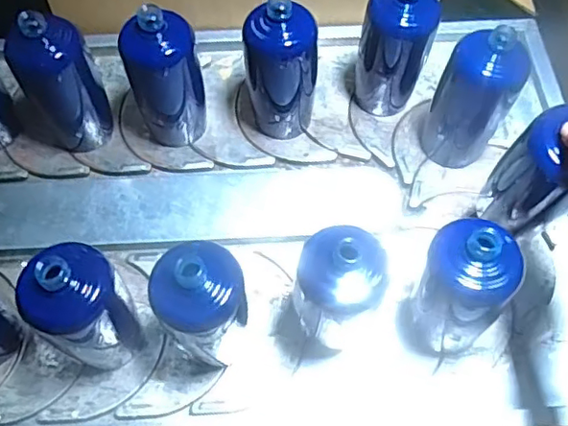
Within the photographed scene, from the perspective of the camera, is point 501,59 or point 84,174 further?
point 84,174

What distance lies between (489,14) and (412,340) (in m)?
0.49

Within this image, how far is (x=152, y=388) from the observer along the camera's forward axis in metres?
0.62

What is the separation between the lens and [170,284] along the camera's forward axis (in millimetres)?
490

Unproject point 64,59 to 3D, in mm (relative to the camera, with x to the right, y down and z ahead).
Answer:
(-234, -164, 626)

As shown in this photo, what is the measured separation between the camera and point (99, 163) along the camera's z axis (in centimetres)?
73.5

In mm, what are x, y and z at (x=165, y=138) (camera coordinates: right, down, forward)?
(-149, -94, 741)

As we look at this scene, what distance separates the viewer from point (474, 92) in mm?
639

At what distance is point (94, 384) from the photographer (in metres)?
0.61

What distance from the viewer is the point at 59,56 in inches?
24.51

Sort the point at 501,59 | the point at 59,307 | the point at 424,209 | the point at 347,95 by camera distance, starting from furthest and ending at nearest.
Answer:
1. the point at 347,95
2. the point at 424,209
3. the point at 501,59
4. the point at 59,307

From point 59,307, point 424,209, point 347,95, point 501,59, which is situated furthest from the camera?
point 347,95

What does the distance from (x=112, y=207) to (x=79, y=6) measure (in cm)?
30.3

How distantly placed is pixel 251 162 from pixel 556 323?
399 mm

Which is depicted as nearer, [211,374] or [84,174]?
[211,374]

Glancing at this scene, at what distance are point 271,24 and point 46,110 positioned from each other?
0.29 m

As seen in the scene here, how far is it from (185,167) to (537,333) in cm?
45.4

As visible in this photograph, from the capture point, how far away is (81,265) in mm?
501

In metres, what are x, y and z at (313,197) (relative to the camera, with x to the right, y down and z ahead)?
(0.036, -0.020, 0.720)

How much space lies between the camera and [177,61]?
2.114 ft

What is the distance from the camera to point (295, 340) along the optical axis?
2.124 ft

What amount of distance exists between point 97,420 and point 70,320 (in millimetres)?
167

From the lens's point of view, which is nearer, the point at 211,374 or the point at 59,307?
the point at 59,307
